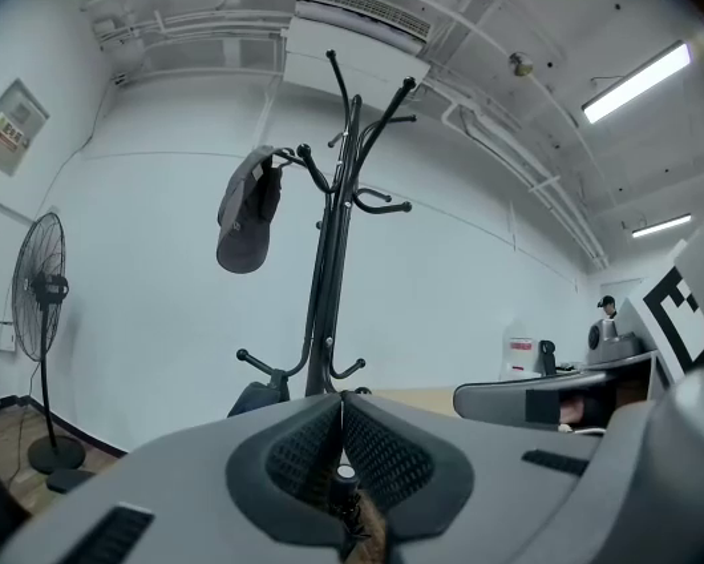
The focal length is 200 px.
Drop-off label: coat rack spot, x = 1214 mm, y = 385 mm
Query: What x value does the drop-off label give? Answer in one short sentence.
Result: The label gives an x value of 1214 mm.
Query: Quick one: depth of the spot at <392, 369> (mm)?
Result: 1268
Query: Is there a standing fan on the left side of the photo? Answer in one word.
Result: Yes
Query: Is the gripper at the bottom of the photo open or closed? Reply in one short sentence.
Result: The gripper looks closed, with its two fingers meeting at the tips.
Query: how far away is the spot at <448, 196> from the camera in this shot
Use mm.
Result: 1732
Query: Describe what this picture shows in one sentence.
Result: A gripper points toward a black coat rack with a cap hanging on it, in a white-walled room with a standing fan on the left and exposed pipes along the ceiling.
